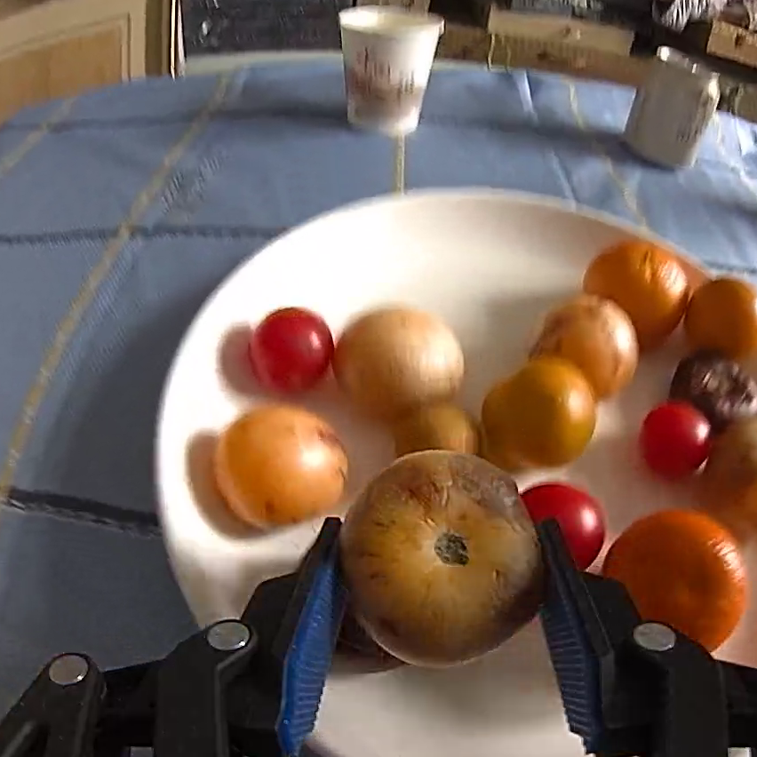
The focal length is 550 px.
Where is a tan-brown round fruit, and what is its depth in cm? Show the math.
Location: (443, 569)
Opposite edges: (345, 578), (537, 536)
Size in the image = √((537 − 345)² + (578 − 536)²) = 197 px
Real size ≈ 3.8 cm
Distance from the camera = focal length × real size / size in the image = 550 × 3.8 / 197 = 10.6 cm
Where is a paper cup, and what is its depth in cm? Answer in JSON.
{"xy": [390, 67], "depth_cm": 31.3}
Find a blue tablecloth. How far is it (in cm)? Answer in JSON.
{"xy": [3, 312], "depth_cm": 21.3}
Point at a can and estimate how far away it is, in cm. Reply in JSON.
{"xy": [674, 107], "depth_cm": 34.5}
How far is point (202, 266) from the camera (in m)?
0.25
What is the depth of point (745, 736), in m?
0.06
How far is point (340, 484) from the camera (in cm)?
15.9
